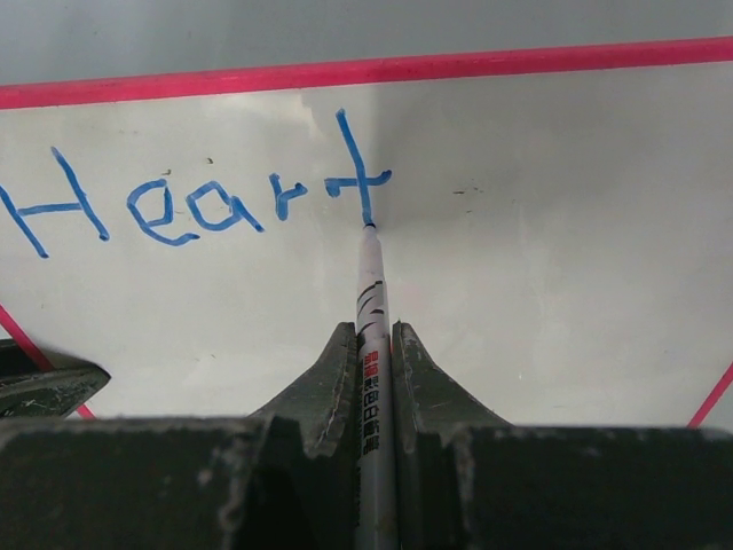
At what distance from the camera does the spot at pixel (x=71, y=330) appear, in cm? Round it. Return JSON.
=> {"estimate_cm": 22}
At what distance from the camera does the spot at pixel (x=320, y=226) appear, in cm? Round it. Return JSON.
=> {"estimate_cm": 18}
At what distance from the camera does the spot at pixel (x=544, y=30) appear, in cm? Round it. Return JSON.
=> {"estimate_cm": 38}
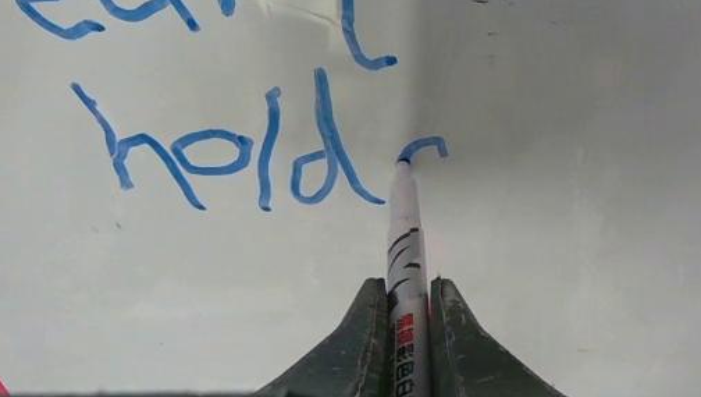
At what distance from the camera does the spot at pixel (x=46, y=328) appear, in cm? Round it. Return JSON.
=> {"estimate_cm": 25}
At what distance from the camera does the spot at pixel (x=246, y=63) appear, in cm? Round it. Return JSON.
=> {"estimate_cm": 17}
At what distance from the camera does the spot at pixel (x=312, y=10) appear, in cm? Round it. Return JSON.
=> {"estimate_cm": 16}
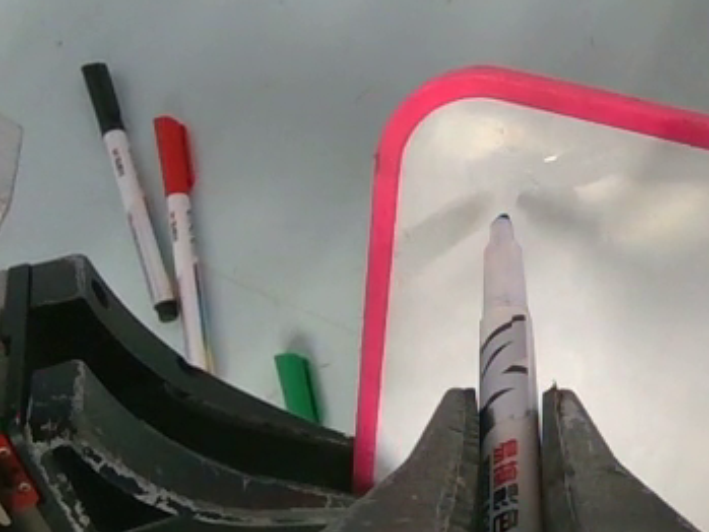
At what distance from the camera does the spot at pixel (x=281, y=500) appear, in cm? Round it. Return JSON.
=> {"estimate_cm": 22}
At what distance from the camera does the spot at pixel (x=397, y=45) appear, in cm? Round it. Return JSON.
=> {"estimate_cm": 45}
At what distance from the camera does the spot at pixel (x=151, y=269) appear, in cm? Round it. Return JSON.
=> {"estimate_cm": 43}
